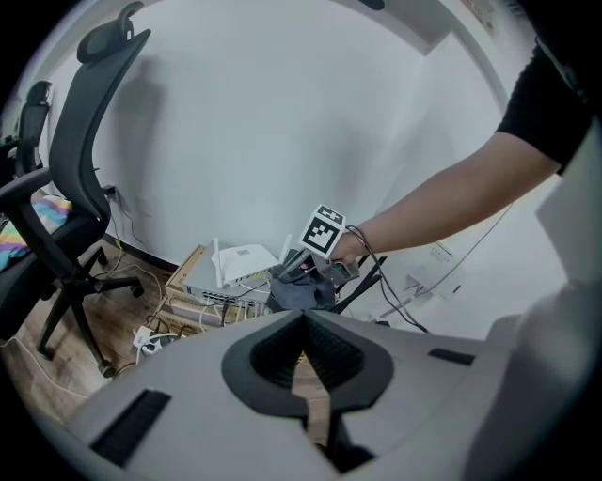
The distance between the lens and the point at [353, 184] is 452 millimeters.
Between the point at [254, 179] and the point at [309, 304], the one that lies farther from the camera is the point at [254, 179].
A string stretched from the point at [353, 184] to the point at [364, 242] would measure 279 millimeters.
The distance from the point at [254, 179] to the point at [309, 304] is 409 millimeters.
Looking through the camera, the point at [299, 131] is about 362 millimeters away.
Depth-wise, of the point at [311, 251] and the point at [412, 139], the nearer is the point at [311, 251].
